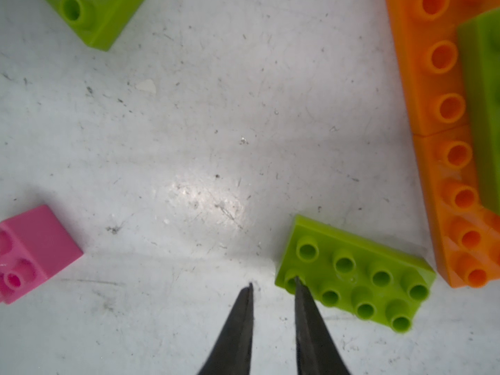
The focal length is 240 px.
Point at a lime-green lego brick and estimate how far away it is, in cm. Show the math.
Pixel: (364, 278)
Endpoints: (285, 251), (423, 300)
Size in the image = √((423 - 285)² + (300 - 251)²) = 146 px
Physical size ≈ 6.0 cm
Depth = focal length × physical size / size in the image = 240 × 6.0 / 146 = 9.9 cm
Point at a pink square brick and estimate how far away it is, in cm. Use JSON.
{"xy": [28, 247], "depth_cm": 10.7}
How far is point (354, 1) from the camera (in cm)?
8.9
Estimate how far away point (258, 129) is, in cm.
10.3
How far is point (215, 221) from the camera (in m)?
0.11
